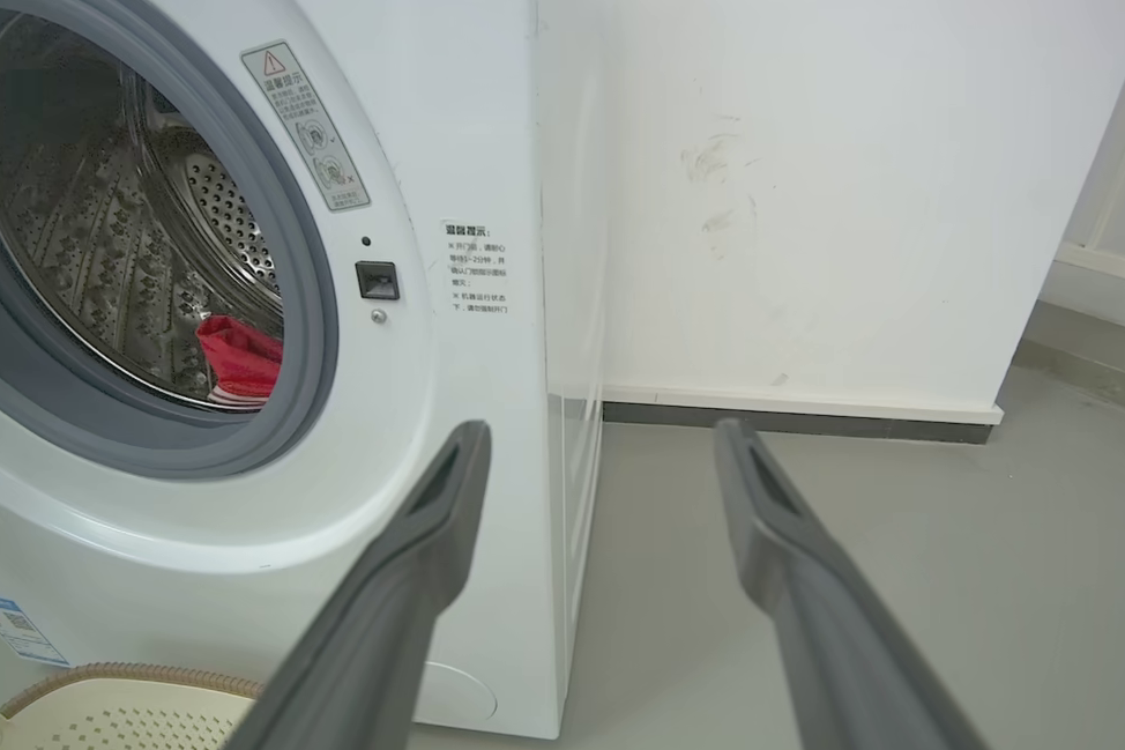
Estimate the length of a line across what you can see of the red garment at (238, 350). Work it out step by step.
Physical span ≈ 6.2 cm
Opposite edges: (220, 387), (250, 327)
Span in the image = √((250 − 220)² + (387 − 327)²) = 67 px
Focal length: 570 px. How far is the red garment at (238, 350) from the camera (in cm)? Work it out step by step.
Distance = focal length × physical span ÷ span in the image = 570 × 6.2 ÷ 67 = 52.7 cm
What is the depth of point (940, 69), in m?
0.727
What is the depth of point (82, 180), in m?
0.584
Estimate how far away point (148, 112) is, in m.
0.632
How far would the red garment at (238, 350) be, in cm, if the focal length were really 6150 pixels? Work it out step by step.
Distance = focal length × physical span ÷ span in the image = 6150 × 6.2 ÷ 67 = 569.1 cm
